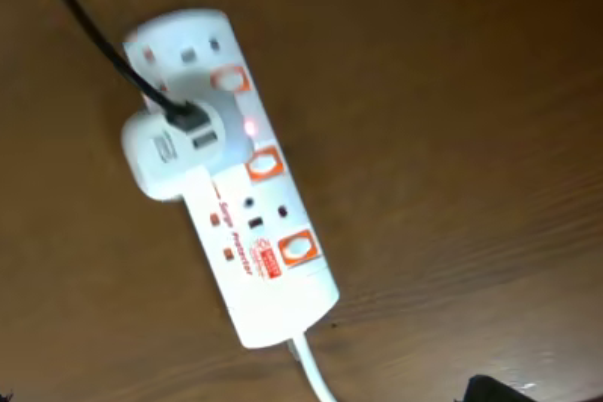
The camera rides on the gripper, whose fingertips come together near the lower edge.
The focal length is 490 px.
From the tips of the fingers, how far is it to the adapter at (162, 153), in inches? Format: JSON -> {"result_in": 7.4}
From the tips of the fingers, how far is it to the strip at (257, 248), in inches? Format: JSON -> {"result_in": 7.8}
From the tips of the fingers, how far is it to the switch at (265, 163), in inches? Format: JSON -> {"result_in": 8.3}
